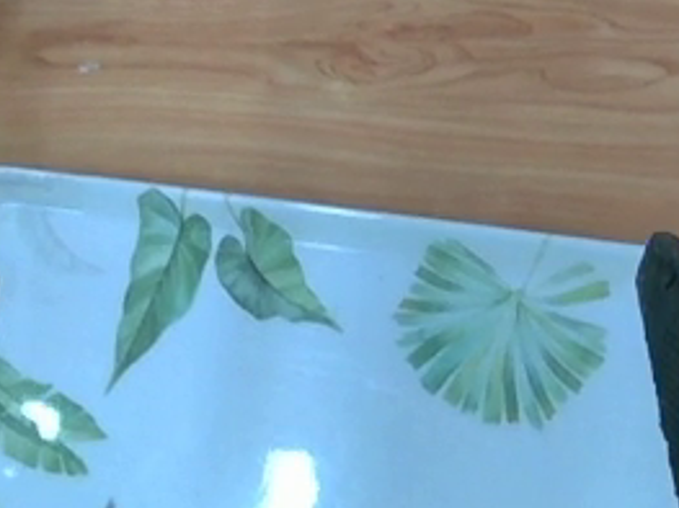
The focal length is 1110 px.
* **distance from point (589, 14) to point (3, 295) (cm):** 24.9
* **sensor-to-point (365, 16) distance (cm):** 42.6
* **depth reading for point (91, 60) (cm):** 45.4
